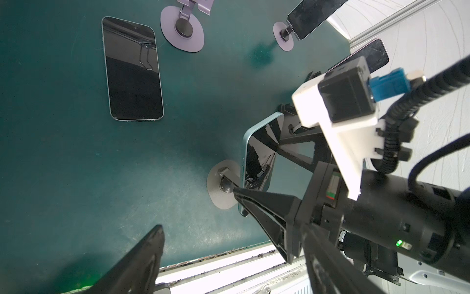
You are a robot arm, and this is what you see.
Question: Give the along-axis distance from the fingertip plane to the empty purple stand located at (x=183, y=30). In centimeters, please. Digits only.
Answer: 30

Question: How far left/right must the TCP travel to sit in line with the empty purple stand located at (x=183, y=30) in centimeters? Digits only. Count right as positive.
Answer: -9

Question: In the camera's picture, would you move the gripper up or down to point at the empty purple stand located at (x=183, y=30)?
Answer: up

